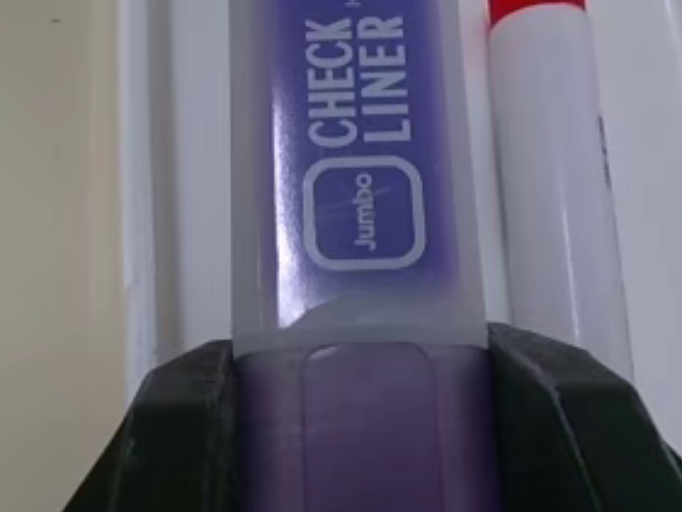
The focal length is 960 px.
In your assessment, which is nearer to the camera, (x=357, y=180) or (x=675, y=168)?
(x=357, y=180)

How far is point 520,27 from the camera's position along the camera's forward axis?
0.137 meters

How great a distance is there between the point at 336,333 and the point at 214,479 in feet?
0.068

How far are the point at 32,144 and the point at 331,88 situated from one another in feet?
0.186

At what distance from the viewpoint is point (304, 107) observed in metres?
0.094

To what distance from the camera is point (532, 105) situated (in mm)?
135

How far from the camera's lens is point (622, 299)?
13.3cm

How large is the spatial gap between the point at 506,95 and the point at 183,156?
4.6 centimetres

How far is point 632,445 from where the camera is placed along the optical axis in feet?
0.239

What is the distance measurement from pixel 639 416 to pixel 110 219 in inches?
3.14

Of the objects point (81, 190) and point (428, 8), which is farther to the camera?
point (81, 190)

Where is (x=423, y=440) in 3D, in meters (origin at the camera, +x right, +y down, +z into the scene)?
(0.007, 0.017, 0.087)

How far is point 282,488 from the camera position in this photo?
8.6 cm

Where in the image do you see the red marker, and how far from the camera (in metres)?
[561,192], 0.132 metres

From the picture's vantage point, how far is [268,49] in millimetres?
97

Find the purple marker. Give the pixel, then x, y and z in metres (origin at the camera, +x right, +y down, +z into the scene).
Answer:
(365, 139), at (0.002, -0.011, 0.094)

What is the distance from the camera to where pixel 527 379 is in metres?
0.083

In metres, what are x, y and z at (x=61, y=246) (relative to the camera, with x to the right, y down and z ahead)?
(-0.038, -0.001, 0.129)
